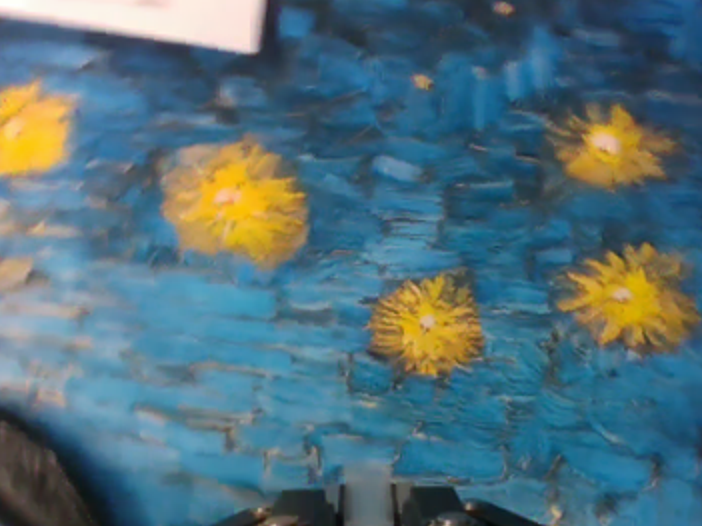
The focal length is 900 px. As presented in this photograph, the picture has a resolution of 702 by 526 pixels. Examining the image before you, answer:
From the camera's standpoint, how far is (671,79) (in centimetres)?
41.4

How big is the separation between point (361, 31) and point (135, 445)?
0.714 ft

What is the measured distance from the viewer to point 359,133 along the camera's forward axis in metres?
0.419

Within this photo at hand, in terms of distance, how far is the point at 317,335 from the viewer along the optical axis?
0.417 m

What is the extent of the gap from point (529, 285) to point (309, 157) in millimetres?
118

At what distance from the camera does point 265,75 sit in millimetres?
422

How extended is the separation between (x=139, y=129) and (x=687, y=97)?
0.255m

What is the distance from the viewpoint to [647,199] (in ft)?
1.352

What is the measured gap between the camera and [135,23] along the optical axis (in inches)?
16.67

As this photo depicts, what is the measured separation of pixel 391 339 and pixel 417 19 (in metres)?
0.150

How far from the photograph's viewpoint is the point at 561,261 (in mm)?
413

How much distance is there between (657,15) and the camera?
16.34 inches

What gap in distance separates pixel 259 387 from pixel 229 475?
4.2 cm

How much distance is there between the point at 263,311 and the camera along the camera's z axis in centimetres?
41.9

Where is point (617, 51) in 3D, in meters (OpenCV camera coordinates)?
(0.124, -0.099, 0.415)

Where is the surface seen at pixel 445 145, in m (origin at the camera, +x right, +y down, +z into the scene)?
(0.044, -0.055, 0.417)

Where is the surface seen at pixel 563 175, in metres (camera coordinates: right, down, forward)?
(0.098, -0.041, 0.414)

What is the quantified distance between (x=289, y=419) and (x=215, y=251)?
3.33 inches
